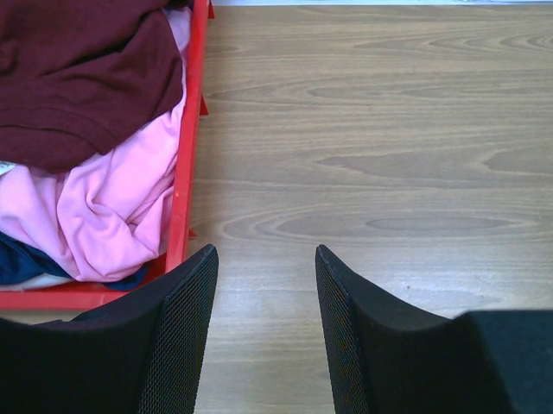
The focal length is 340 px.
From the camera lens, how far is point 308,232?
358 millimetres

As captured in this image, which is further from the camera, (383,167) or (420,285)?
(383,167)

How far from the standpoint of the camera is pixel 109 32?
28.0 cm

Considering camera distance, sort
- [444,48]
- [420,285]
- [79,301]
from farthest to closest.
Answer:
1. [444,48]
2. [420,285]
3. [79,301]

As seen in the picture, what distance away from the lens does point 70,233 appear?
27.5cm

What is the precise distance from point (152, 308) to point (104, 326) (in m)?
0.017

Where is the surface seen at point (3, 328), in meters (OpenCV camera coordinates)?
(-0.032, 0.014, 0.039)

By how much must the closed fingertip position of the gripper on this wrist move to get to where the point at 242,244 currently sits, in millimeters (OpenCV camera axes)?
(-32, 16, 205)

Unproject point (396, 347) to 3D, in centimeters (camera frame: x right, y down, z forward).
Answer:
(1.7, 1.9, 4.8)

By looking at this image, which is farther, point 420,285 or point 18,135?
point 420,285

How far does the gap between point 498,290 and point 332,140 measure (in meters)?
0.234

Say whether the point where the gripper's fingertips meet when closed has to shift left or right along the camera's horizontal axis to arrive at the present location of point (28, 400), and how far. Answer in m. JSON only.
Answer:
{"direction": "left", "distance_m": 0.026}

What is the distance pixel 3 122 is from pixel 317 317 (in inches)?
12.51

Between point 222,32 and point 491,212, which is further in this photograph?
point 222,32

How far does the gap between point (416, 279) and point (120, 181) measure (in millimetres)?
299

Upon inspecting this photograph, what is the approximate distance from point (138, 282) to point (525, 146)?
44.5cm

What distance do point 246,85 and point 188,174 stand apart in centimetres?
17.4

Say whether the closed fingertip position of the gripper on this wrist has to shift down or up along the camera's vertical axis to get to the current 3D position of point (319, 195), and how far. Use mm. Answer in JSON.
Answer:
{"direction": "up", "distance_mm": 36}

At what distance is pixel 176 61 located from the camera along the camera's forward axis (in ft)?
0.993

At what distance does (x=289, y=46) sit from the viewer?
0.431 meters

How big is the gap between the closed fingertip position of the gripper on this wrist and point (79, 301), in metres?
0.196

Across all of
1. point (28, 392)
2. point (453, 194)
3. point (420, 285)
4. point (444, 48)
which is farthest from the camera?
point (444, 48)

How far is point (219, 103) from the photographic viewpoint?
406 mm

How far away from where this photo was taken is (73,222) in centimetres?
27.6

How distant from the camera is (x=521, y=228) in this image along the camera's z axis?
0.358 meters

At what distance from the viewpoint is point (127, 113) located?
29.8cm

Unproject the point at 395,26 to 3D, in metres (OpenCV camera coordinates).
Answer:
(0.153, -0.243, 0.440)
